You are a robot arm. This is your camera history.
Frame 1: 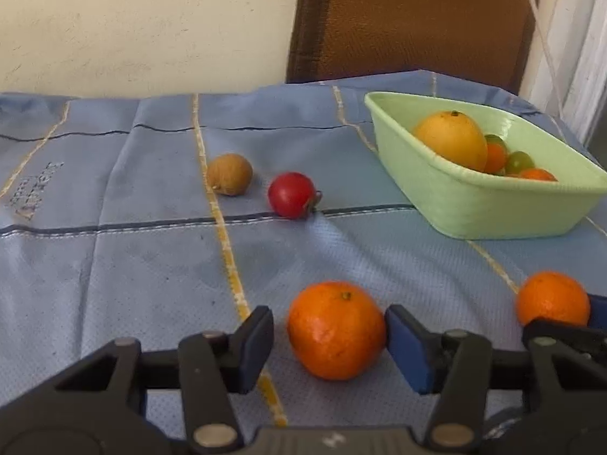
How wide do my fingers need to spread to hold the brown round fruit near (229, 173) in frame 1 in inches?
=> 1.2 inches
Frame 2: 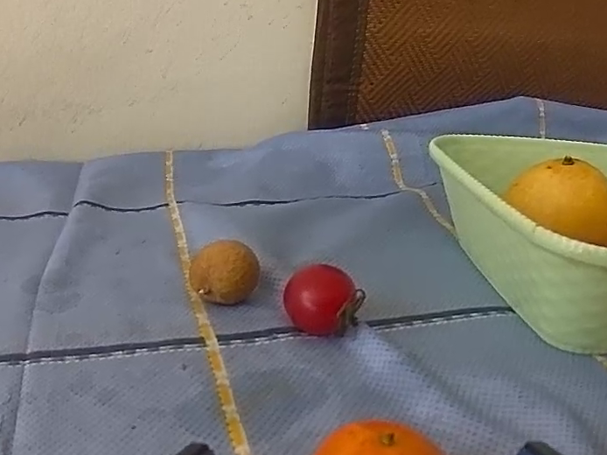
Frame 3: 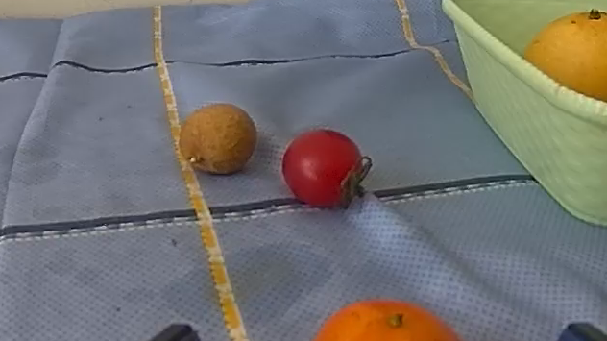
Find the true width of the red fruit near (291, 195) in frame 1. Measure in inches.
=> 1.2 inches
